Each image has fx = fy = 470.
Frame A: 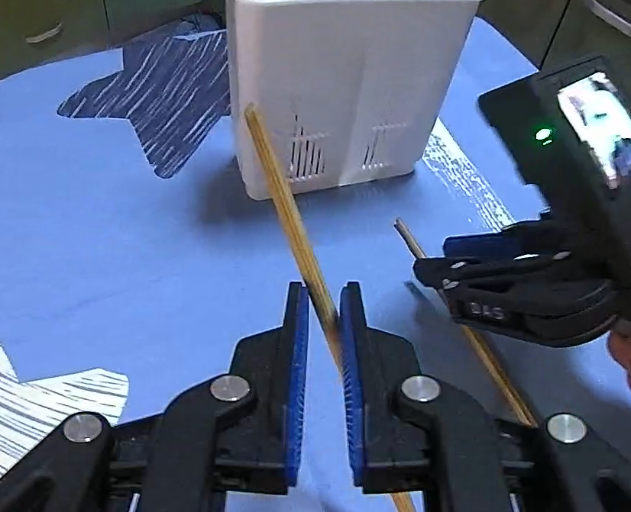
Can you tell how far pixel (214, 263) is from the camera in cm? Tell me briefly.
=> 30.1 cm or so.
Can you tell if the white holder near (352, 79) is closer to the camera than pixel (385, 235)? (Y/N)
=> Y.
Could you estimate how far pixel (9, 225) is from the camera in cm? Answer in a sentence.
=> Its depth is about 29.8 cm.
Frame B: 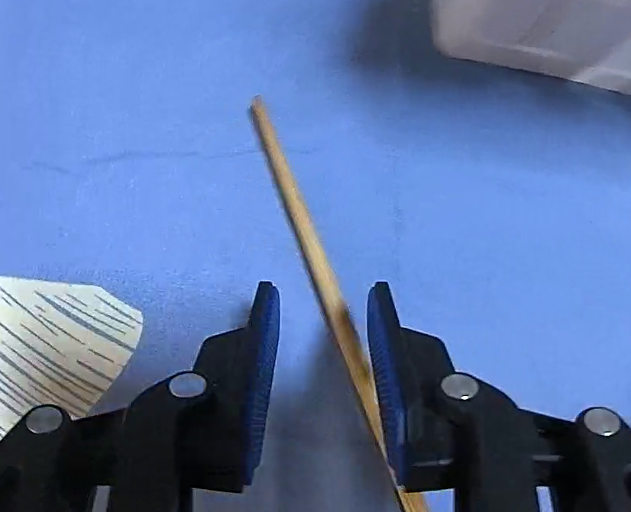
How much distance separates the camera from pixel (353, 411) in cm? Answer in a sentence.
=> It's 15.0 cm away.
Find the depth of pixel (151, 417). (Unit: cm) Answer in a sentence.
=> Pixel (151, 417) sits about 7.4 cm away.
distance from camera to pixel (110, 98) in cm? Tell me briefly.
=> About 15.7 cm from the camera.
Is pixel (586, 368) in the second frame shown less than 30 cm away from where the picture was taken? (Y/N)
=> Y.
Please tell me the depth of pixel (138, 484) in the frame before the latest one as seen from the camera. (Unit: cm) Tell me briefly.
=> 7.2 cm.
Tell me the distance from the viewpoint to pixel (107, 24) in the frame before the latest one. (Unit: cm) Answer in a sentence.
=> That's 144.8 cm.
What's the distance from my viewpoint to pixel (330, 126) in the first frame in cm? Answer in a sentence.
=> The camera is 28.3 cm from pixel (330, 126) in the first frame.
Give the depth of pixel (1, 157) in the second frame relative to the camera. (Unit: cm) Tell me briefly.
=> Roughly 14.9 cm from the viewpoint.
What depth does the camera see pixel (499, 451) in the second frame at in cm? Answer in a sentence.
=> It's roughly 6.6 cm from the lens.
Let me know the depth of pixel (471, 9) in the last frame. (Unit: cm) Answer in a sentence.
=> It's roughly 14.1 cm from the lens.
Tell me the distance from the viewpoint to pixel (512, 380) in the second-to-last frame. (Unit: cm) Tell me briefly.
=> About 27.4 cm from the camera.
